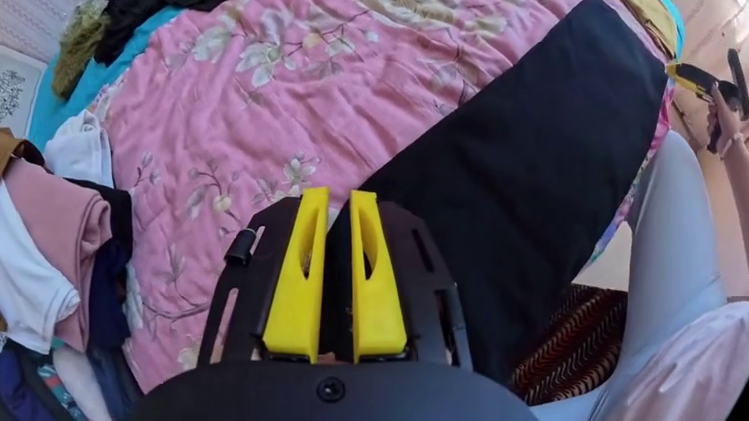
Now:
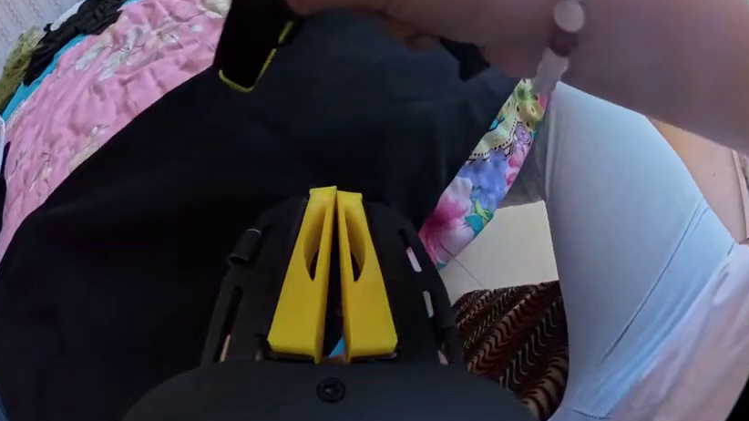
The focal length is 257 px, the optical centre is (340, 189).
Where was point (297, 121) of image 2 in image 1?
[529, 202]
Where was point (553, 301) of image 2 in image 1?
[614, 308]
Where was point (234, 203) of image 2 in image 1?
[492, 265]
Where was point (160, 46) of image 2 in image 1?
[330, 52]
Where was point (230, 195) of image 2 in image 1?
[490, 260]
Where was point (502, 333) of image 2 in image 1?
[574, 322]
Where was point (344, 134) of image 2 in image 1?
[554, 214]
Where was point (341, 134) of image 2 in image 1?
[552, 214]
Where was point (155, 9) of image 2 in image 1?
out of view
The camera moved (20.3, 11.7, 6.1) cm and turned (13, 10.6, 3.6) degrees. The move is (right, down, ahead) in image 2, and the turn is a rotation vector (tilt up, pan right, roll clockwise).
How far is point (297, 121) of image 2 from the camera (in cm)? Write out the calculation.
Same point in image 1: (529, 202)
Lens distortion: too large to triangulate
Estimated depth ≈ 20.8 cm
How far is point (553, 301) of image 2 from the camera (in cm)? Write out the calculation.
Same point in image 1: (614, 308)
Lens distortion: too large to triangulate
Estimated depth ≈ 27.6 cm
